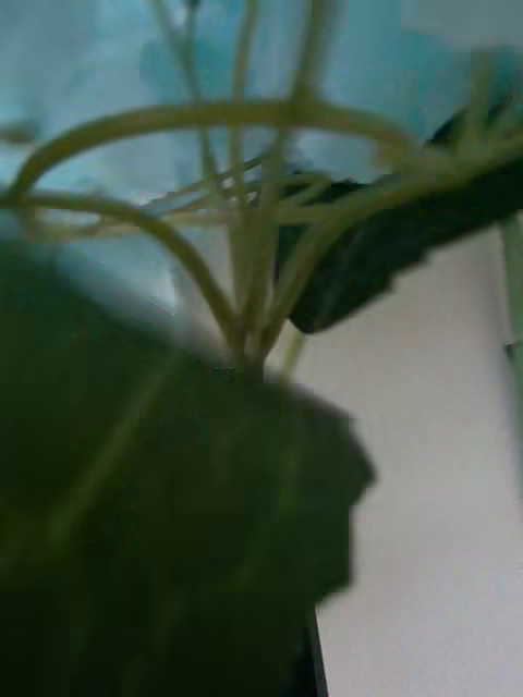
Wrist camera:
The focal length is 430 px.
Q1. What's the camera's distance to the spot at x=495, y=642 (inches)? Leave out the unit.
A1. 5.0

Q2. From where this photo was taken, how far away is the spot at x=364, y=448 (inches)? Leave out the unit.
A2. 4.7

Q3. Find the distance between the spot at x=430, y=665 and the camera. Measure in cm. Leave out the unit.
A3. 12.5

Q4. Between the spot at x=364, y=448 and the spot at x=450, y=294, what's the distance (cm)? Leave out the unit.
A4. 4.9

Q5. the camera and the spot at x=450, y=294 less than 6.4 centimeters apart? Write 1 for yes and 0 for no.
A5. 0

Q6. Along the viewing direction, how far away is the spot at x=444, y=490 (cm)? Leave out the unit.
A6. 12.1

